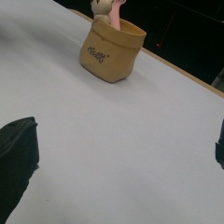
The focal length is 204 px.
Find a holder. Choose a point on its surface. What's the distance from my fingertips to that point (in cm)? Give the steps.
Where the fingertips would meet: pixel (126, 123), depth: about 11.2 cm
Holder: pixel (111, 43), depth: about 27.1 cm
Forward = object depth - fingertip depth = 27.1 - 11.2 = 15.9 cm
Right of the fingertips: about -0.8 cm
Down from the fingertips: about -9.8 cm
Straight-line distance = sqrt(forward^2 + right^2 + down^2) = sqrt(15.9^2 + (-0.8)^2 + (-9.8)^2) = 18.7 cm
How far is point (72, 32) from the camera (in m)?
0.442
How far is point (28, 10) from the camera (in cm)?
47.0
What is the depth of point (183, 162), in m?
0.213
